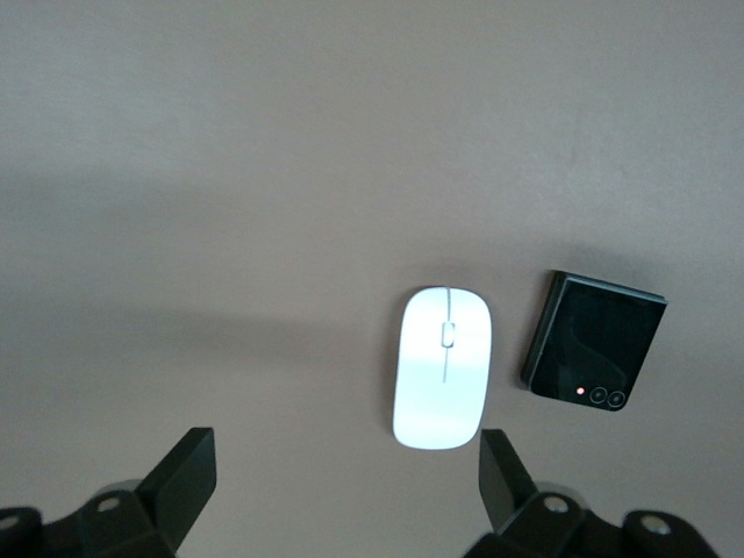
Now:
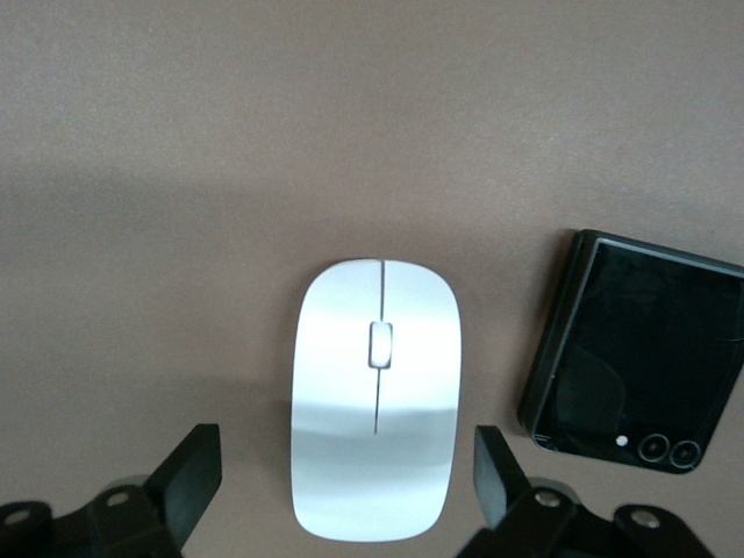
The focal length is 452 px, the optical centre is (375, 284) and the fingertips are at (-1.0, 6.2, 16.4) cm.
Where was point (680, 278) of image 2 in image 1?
[614, 300]
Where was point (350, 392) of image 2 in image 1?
[431, 359]
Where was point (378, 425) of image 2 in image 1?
[446, 378]
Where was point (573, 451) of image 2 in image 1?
[553, 397]
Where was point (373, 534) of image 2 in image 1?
[436, 444]
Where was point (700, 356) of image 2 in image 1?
[624, 343]
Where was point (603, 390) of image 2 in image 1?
[570, 361]
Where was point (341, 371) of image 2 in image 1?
[426, 347]
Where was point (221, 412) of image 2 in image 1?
[351, 365]
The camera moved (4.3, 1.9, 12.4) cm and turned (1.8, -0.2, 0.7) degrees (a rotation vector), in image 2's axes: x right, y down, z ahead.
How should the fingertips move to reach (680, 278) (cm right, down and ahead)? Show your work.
Same point in image 1: (614, 300)
Lens distortion: small
Corrected for the turn = (614, 300) rotated by (-1.8, 0.2, -0.7) degrees = (617, 311)
Parallax in x = 617 - 680 = -63 px
Pixels from centre = 617 - 375 = 242 px
Depth = (focal length * move right - pixels from centre * move ahead) / parallax = (452 * 4.3 - 242 * 12.4) / (-63) = (1943.6 - 3000.8) / (-63) = -1057.2 / (-63) = 16.8 cm
Right of the camera: about 11.5 cm
Down from the camera: about -0.2 cm
From the fingertips = (right, down, depth) - fingertips = (11.5, -0.2, 16.8) - (-1.0, 6.2, 16.4) = (12.5, -6.4, 0.4) cm
Between the fingers? no
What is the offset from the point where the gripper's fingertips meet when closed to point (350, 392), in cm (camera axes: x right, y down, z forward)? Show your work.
Same point in image 1: (431, 359)
Lens distortion: small
Corrected for the turn = (431, 359) rotated by (-1.8, 0.2, -0.7) degrees = (434, 373)
Parallax in x = 434 - 350 = 84 px
Pixels from centre = 434 - 375 = 59 px
Depth = (focal length * move right - pixels from centre * move ahead) / parallax = (452 * 4.3 - 59 * 12.4) / 84 = (1943.6 - 731.6) / 84 = 1212 / 84 = 14.4 cm
Right of the camera = (x - centre x) * depth / focal length = (350 - 375) * 14.4 / 452 = -0.8 cm
Down from the camera = (y - centre y) * depth / focal length = (392 - 284) * 14.4 / 452 = 3.4 cm
From the fingertips = (right, down, depth) - fingertips = (-0.8, 3.4, 14.4) - (-1.0, 6.2, 16.4) = (0.2, -2.8, -2.0) cm
Between the fingers? no
